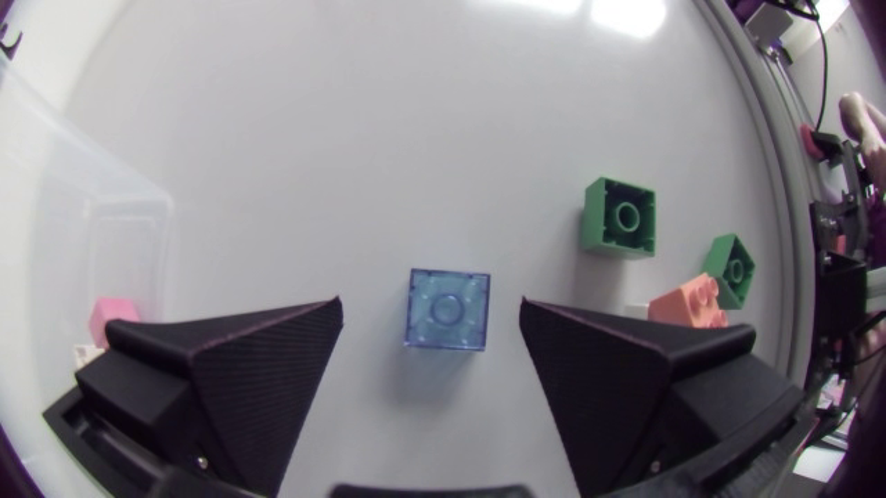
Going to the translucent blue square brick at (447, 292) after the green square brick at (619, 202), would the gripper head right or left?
Left.

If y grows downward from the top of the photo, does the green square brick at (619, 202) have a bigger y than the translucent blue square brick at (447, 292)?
No.

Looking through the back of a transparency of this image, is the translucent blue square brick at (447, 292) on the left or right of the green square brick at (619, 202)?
Right.

